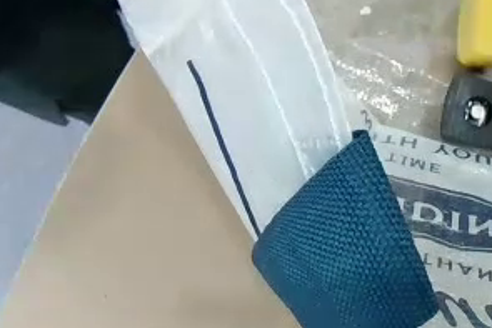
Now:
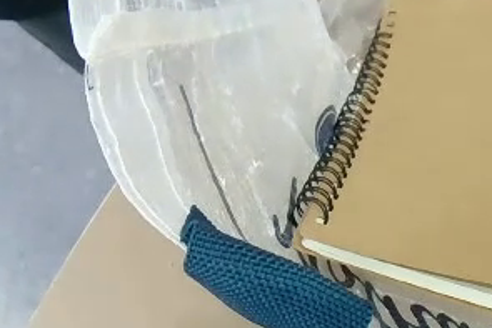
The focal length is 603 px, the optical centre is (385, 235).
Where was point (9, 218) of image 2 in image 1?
out of view
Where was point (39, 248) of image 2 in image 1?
[17, 266]
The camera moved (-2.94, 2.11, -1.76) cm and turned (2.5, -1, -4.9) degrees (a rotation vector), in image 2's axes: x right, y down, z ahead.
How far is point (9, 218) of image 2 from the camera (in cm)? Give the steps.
In image 1: out of view, so can't triangulate
Estimated depth ≈ 127.1 cm
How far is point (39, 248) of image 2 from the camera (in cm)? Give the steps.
In image 1: (17, 266)
Lens distortion: too large to triangulate
Estimated depth ≈ 126.6 cm
